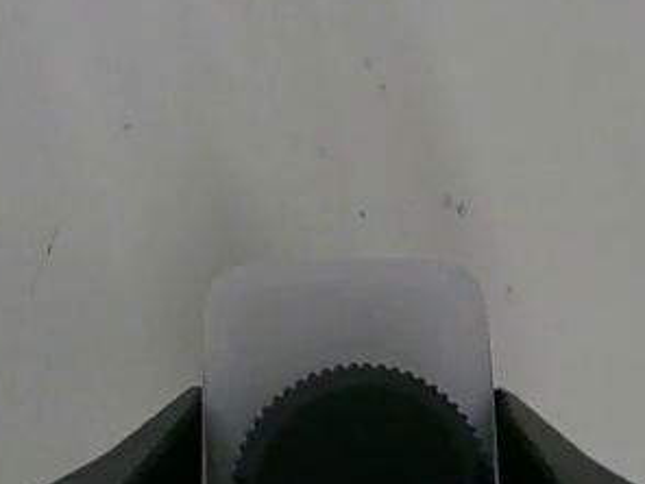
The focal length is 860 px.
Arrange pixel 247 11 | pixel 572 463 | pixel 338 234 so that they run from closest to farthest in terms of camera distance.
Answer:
pixel 572 463 < pixel 338 234 < pixel 247 11

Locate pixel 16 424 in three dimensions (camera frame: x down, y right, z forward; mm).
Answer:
(61, -102, 284)

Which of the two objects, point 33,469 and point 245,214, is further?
point 245,214

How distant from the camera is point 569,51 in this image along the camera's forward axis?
1.093 ft

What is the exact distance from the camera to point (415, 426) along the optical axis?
0.379ft

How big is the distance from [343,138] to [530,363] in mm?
106

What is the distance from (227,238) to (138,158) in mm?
44

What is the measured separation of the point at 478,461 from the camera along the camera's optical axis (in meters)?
0.115

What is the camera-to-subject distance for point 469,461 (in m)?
0.115

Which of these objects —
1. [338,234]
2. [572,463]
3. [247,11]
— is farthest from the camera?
[247,11]

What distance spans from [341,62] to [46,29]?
0.109 metres

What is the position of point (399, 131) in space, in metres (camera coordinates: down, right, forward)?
(-0.040, 0.029, 0.319)

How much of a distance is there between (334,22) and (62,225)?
126mm

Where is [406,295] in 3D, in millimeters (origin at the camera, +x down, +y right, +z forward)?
(9, 14, 139)

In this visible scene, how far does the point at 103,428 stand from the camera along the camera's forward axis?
284mm

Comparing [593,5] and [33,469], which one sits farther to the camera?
[593,5]

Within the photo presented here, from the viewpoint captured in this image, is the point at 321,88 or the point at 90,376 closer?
the point at 90,376

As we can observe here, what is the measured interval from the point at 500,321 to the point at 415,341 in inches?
6.83

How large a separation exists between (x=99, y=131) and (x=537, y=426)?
0.230 metres

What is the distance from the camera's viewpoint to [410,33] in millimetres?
331

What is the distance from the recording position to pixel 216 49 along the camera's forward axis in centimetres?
32.5

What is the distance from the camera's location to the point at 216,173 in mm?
312

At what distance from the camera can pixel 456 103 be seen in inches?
12.75
